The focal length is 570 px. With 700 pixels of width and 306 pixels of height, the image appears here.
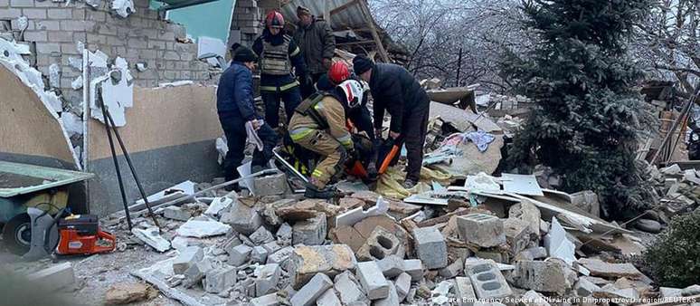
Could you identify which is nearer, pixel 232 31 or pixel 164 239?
pixel 164 239

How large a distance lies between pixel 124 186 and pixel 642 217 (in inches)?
236

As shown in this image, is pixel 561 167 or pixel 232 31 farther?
pixel 232 31

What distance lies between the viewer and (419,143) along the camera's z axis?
20.5 feet

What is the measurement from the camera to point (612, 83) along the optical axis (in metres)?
6.98

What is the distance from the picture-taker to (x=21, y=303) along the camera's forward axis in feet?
3.83

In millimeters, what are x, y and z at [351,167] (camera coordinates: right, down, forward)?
(15, 157, 6309)

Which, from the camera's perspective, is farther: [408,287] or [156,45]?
[156,45]

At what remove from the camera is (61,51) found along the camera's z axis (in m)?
5.43

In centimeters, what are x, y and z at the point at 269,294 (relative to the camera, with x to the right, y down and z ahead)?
(-56, 98, 389)

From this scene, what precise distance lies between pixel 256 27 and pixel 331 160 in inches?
169

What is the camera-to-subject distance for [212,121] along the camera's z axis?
23.3 feet

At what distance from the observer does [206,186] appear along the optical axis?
668 centimetres

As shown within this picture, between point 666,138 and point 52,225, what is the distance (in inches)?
359

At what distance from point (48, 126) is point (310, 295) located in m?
3.31

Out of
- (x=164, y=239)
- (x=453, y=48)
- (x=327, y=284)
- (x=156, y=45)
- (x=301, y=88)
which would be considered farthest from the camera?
(x=453, y=48)

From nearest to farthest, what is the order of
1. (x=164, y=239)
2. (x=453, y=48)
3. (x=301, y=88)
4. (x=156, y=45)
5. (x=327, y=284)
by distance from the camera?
(x=327, y=284), (x=164, y=239), (x=156, y=45), (x=301, y=88), (x=453, y=48)

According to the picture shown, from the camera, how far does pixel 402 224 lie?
4.92 metres

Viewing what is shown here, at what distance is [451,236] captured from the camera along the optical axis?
4.60m

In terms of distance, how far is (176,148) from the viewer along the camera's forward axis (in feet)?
21.3

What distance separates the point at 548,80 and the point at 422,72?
345 inches

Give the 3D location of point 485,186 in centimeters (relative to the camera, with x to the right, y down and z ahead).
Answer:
(143, 35, 600)

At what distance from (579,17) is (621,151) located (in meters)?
1.74
